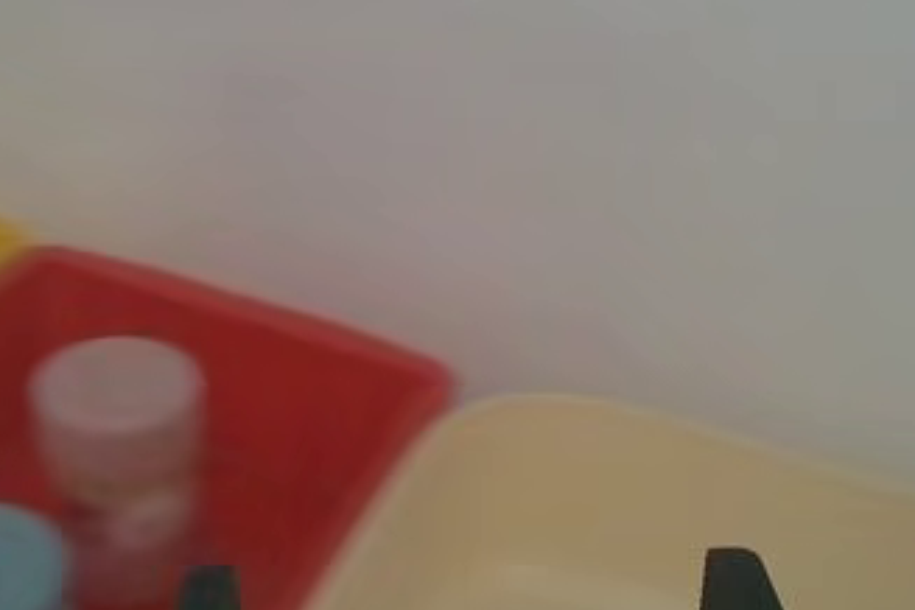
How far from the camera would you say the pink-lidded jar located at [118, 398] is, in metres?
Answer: 0.341
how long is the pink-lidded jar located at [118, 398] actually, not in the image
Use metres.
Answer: 0.090
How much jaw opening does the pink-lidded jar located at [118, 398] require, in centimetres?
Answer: 4.7
